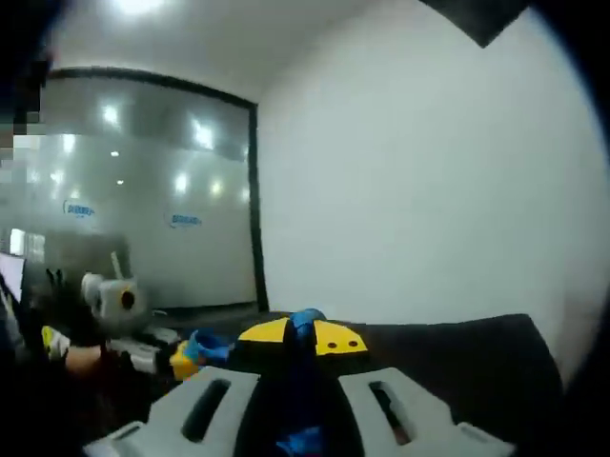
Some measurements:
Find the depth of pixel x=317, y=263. Pixel x=317, y=263 sits about 89.4 cm away.
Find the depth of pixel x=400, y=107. Pixel x=400, y=107 sits about 60.0 cm away.
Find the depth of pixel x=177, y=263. Pixel x=177, y=263 sits about 89.8 cm away.
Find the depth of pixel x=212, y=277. Pixel x=212, y=277 sits about 101.5 cm away.
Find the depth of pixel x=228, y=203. Pixel x=228, y=203 sits about 116.7 cm away.
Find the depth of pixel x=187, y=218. Pixel x=187, y=218 sits about 97.4 cm away.
